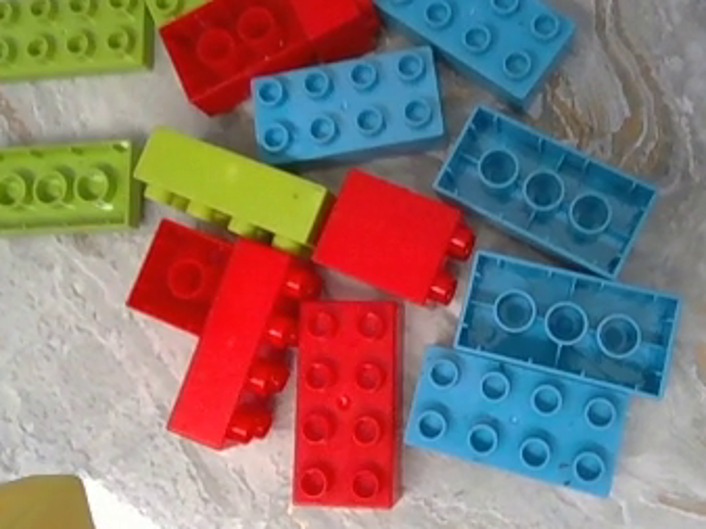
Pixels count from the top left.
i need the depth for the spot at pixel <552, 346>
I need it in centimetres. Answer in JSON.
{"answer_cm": 25.5}

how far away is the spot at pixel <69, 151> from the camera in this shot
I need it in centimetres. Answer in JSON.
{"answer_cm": 30.1}

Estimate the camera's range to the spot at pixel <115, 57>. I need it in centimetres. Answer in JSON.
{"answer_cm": 30.4}

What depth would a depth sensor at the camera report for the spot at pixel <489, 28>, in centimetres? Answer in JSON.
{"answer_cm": 26.5}

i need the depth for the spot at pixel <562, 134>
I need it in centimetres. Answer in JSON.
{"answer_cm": 27.5}

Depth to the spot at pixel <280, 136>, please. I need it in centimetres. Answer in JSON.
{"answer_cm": 27.5}

